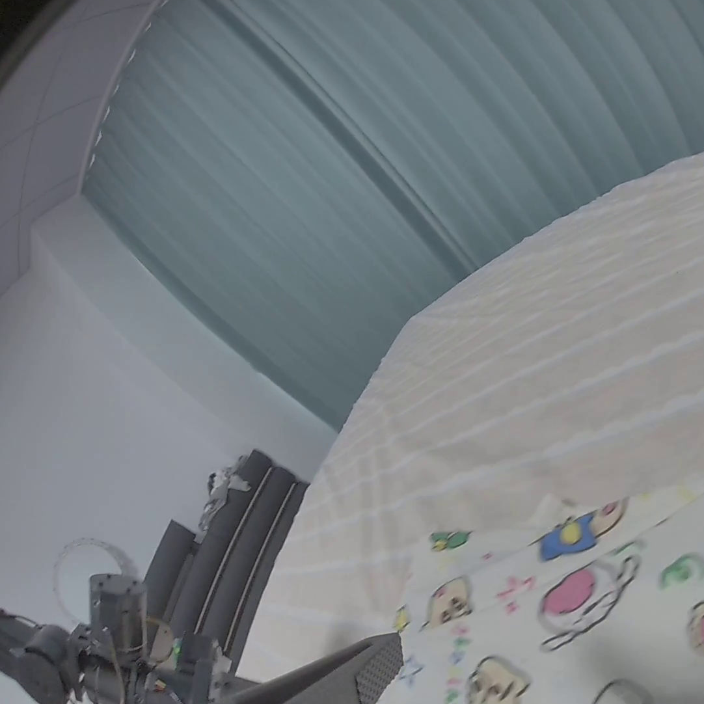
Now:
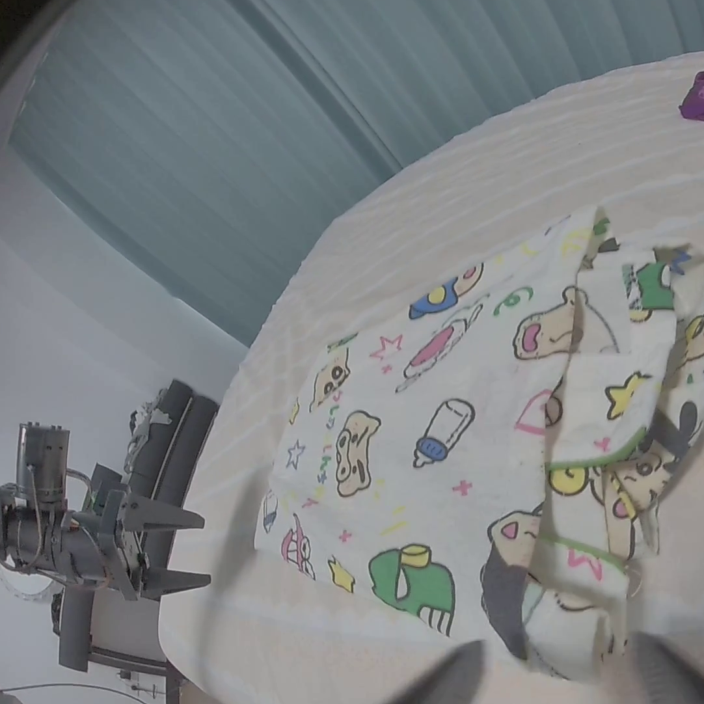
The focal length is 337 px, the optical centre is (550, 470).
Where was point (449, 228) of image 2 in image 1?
[548, 376]
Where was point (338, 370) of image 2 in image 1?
[458, 602]
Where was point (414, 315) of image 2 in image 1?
[547, 555]
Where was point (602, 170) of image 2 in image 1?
out of view
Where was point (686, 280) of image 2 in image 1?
out of view
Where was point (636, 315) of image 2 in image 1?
out of view
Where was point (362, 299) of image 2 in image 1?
[456, 450]
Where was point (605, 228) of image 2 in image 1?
out of view
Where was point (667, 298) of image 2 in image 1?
out of view
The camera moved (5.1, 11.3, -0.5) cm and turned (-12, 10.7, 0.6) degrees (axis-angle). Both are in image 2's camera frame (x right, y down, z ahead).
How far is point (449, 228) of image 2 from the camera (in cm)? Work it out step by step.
Match in image 1: (548, 376)
Lens distortion: too large to triangulate
Depth ≈ 35.1 cm
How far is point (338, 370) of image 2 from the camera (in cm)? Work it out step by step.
Match in image 1: (458, 602)
Lens distortion: too large to triangulate
Depth ≈ 20.8 cm
